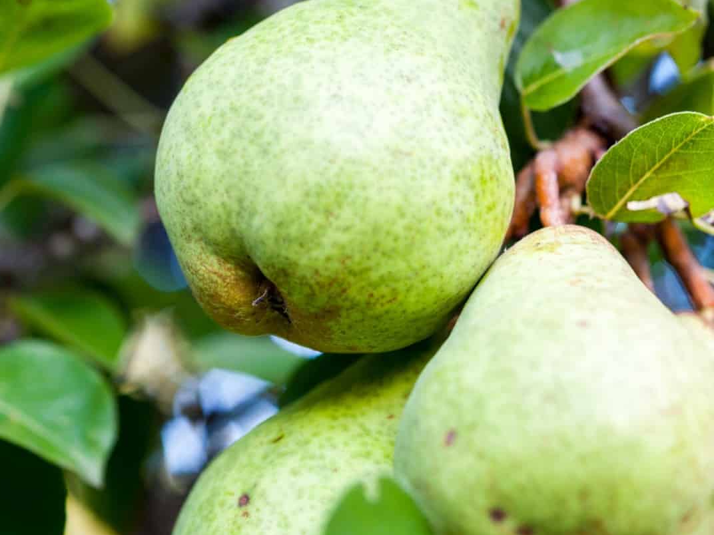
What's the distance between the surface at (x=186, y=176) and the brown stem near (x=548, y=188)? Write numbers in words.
Eight centimetres
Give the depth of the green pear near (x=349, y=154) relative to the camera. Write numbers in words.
Thirty-two centimetres
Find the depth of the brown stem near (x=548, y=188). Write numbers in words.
Thirty-seven centimetres
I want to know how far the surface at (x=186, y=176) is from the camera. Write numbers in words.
Thirty-four centimetres
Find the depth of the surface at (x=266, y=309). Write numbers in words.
Thirty-six centimetres
